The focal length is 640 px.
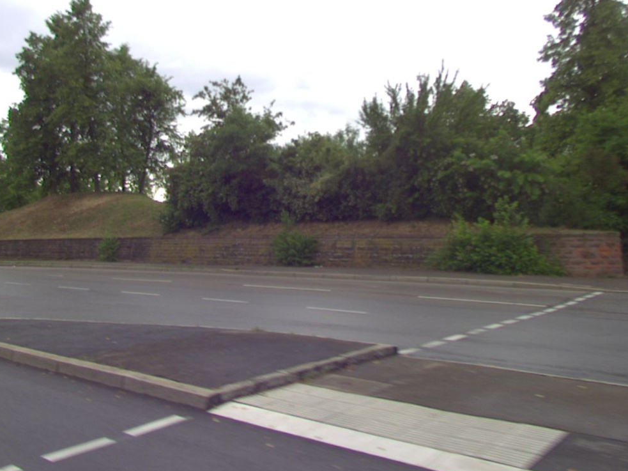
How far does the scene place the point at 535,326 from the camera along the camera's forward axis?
31.6 ft

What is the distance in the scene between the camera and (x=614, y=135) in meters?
24.2

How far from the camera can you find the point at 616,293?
1449cm

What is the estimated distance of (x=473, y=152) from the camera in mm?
21760

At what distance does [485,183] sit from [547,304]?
30.8 feet

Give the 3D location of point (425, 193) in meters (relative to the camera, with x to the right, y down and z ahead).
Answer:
(4.04, -1.52, 24.01)

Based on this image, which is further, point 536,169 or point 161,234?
point 161,234

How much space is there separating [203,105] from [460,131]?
44.8 ft

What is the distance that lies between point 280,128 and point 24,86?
2455cm

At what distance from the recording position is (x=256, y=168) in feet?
90.4

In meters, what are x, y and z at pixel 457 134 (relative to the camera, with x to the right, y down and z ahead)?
(4.94, -3.44, 22.83)

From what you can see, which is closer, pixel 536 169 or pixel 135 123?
pixel 536 169

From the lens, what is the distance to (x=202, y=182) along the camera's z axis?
29.3 meters

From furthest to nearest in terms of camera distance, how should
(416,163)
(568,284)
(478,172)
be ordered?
(416,163) > (478,172) > (568,284)

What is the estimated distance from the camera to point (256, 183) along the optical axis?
2742cm

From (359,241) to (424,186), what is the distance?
9.88 ft

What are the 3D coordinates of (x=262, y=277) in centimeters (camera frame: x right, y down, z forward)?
(-162, 125, 1967)

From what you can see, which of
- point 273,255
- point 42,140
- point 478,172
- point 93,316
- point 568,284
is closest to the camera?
point 93,316

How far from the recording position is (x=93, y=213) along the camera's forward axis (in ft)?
129

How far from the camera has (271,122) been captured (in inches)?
1233

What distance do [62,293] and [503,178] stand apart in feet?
46.7

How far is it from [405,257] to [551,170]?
17.6 ft

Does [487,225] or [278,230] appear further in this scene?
[278,230]
